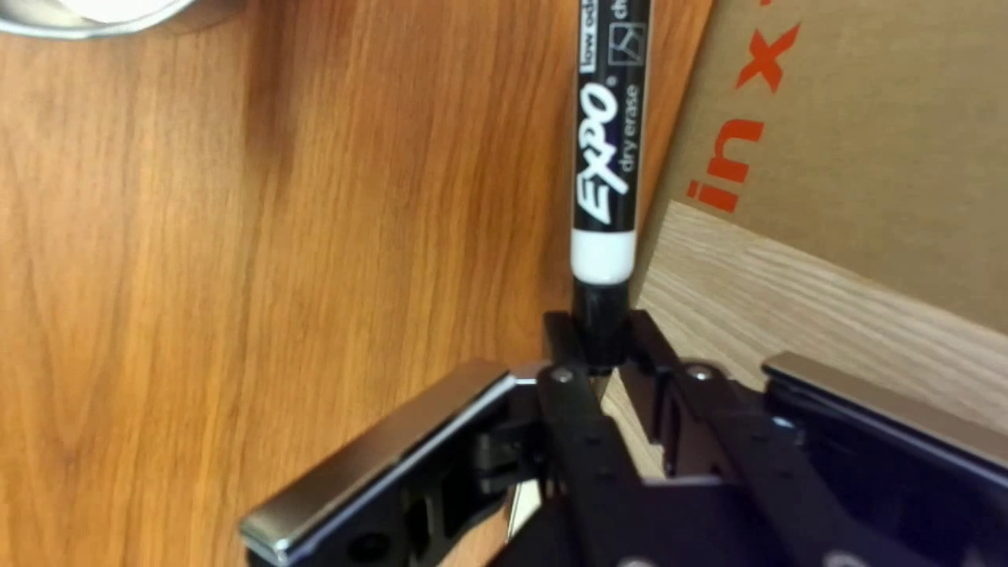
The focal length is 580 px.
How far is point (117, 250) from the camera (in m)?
0.20
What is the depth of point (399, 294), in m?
0.23
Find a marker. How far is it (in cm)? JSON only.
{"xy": [614, 30], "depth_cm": 12.8}
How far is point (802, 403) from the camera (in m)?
0.12
